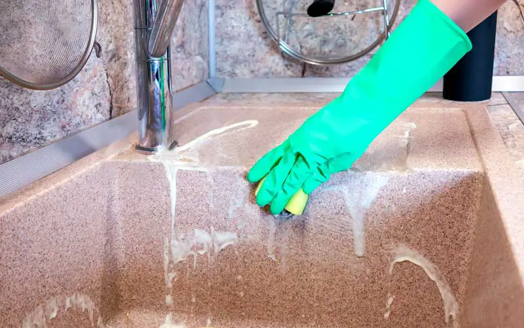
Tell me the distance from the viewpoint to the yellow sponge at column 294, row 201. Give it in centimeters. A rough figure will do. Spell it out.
one hundred eleven centimetres
